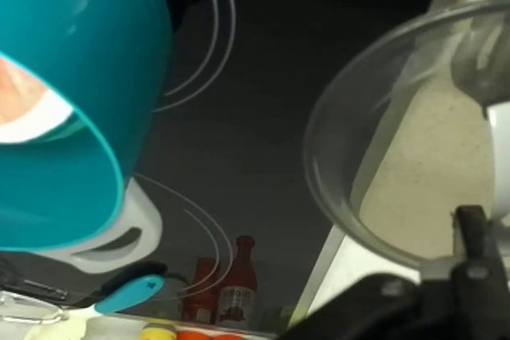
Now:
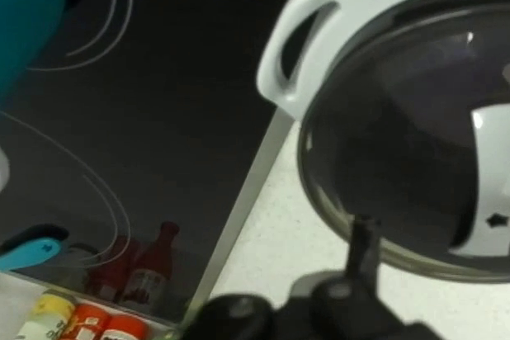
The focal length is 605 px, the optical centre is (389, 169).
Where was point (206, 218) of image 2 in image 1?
[309, 229]
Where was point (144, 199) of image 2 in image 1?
[245, 221]
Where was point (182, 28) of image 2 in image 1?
[285, 46]
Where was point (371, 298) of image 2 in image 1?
on the gripper
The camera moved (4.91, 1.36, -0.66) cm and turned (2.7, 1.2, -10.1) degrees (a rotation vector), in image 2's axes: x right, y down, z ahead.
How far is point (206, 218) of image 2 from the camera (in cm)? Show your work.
Match in image 1: (309, 229)
Lens distortion: small
With the camera's turn undone = (309, 229) rotated by (-2.7, -1.2, 10.1) degrees = (284, 242)
Parallax in x = 284 − 206 = 78 px
Pixels from centre = 284 − 389 = -105 px
Depth = (focal length × move right − pixels from centre × move ahead) ÷ parallax = (605 × 4.91 − (-105) × (-0.66)) ÷ 78 = (2970.55 − 69.3) ÷ 78 = 2901.25 ÷ 78 = 37.2 cm
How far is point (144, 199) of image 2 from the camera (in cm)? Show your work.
Match in image 1: (245, 221)
Lens distortion: small
With the camera's turn undone = (245, 221) rotated by (-2.7, -1.2, 10.1) degrees = (221, 223)
Parallax in x = 221 − 144 = 77 px
Pixels from centre = 221 − 389 = -168 px
Depth = (focal length × move right − pixels from centre × move ahead) ÷ parallax = (605 × 4.91 − (-168) × (-0.66)) ÷ 77 = (2970.55 − 110.88) ÷ 77 = 2859.67 ÷ 77 = 37.1 cm
